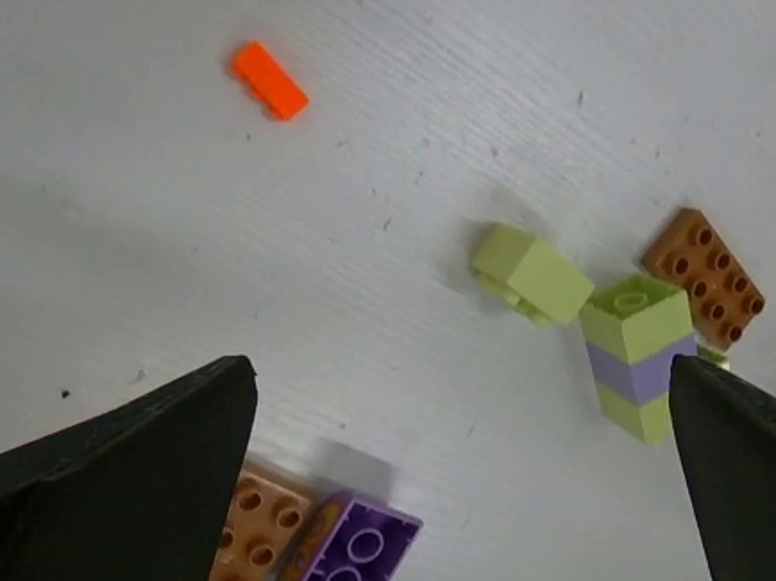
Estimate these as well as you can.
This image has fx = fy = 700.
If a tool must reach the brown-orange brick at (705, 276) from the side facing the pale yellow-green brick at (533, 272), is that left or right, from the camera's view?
left
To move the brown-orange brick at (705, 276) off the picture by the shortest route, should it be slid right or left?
right
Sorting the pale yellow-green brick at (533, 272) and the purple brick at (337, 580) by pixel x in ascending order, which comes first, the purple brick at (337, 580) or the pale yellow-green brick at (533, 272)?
the purple brick
